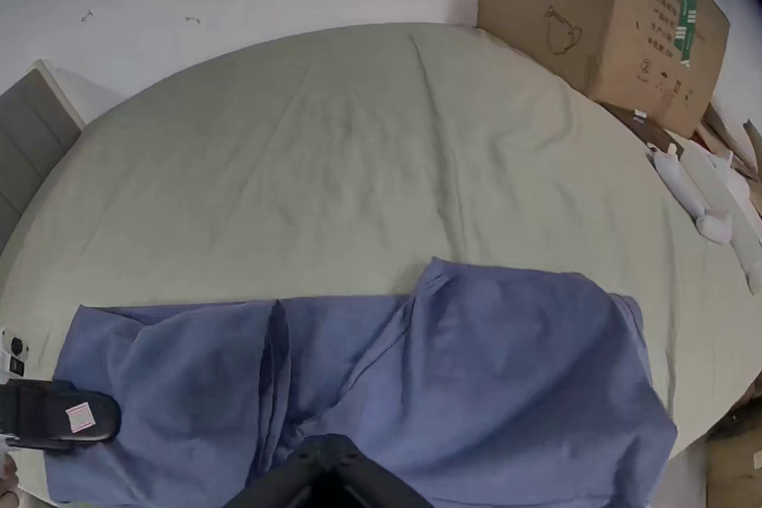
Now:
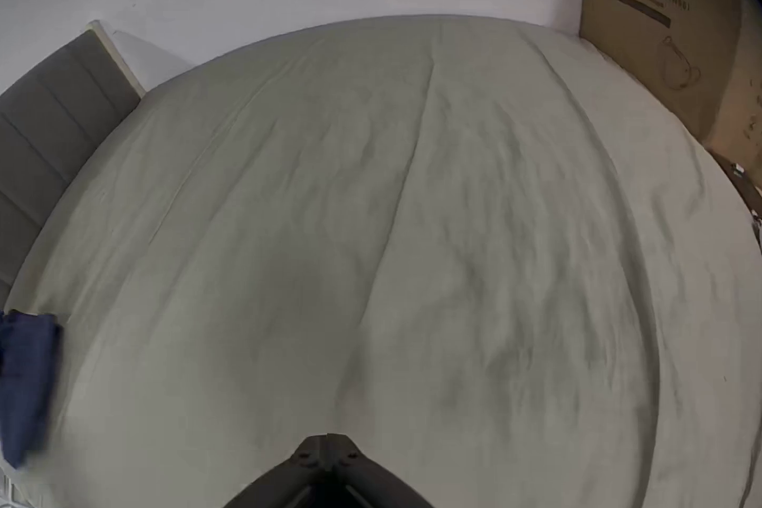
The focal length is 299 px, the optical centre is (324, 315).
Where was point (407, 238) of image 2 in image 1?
[247, 207]
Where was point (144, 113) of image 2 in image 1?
[83, 144]
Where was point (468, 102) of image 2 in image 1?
[323, 98]
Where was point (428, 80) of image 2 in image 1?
[297, 87]
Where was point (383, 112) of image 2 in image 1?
[253, 120]
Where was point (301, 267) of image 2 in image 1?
[178, 240]
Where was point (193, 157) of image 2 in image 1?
[117, 178]
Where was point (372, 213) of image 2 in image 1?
[227, 195]
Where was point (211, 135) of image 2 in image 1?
[131, 158]
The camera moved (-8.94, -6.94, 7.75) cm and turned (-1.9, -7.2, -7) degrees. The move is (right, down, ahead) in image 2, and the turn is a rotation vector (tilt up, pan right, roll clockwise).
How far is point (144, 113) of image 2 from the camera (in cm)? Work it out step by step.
In image 1: (83, 144)
Lens distortion: too large to triangulate
Estimated depth ≈ 58.6 cm
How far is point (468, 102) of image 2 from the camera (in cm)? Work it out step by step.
In image 1: (323, 98)
Lens distortion: too large to triangulate
Estimated depth ≈ 27.2 cm
